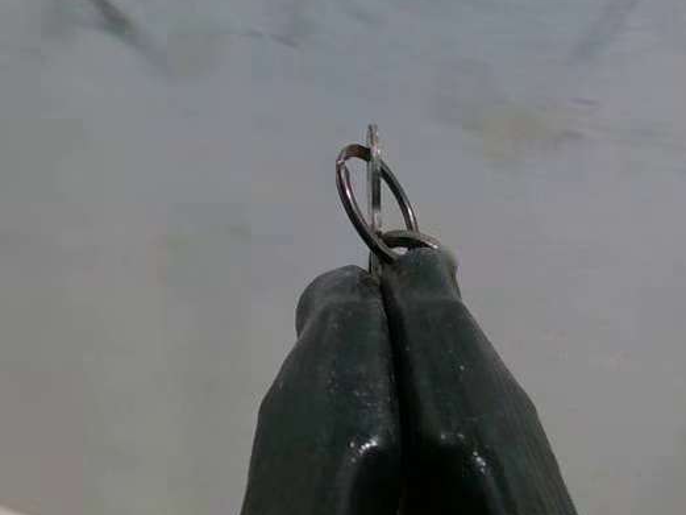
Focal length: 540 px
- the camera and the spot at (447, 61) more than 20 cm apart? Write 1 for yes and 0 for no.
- 1
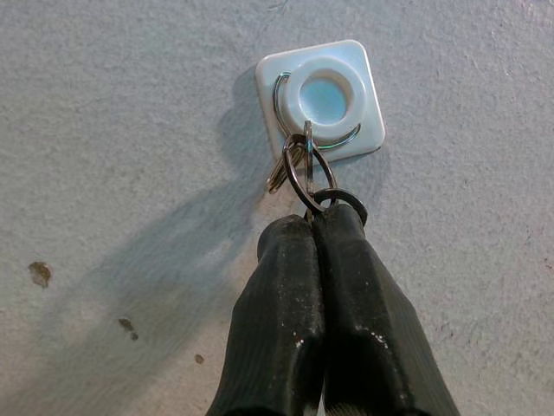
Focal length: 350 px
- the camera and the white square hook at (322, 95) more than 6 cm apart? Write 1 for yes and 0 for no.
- 1
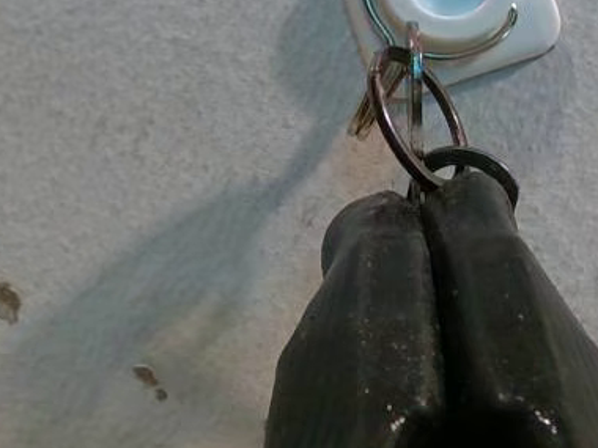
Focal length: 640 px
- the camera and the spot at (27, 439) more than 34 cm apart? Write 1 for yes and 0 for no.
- 0
